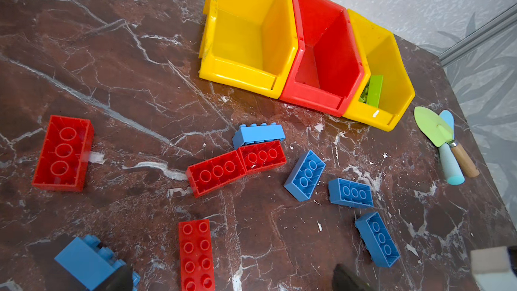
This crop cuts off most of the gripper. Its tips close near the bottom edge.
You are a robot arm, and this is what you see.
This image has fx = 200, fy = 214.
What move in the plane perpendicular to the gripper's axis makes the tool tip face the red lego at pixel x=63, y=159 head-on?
left: 6.0 inches, up: 0.3 inches

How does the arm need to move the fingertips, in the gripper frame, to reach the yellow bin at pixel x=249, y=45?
right: 1.4 inches, up: 4.0 inches, forward: 13.2 inches

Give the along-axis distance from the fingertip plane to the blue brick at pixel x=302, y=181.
7.0 inches

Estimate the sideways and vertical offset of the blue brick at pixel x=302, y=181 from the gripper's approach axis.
right: 3.9 inches, down: 2.4 inches

